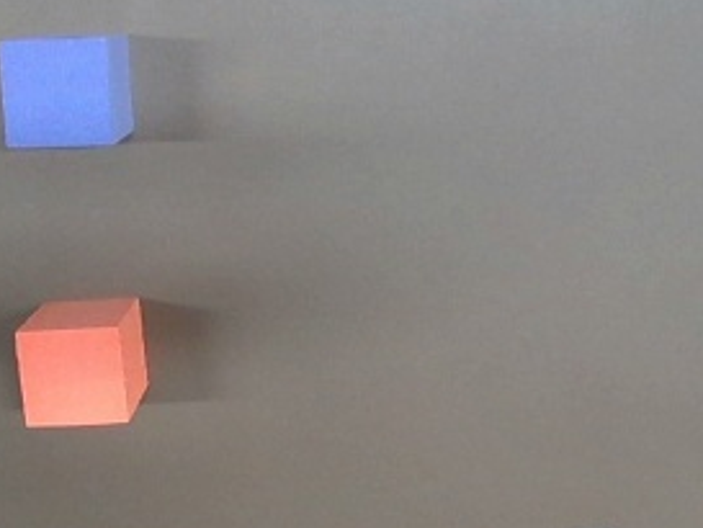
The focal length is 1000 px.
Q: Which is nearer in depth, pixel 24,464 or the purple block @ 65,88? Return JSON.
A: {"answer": "purple block @ 65,88"}
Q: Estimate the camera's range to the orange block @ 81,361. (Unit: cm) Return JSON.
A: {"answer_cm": 58.6}
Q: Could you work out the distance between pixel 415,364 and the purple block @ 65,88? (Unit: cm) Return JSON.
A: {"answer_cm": 27.7}
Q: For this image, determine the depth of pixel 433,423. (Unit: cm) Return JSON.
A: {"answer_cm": 66.0}
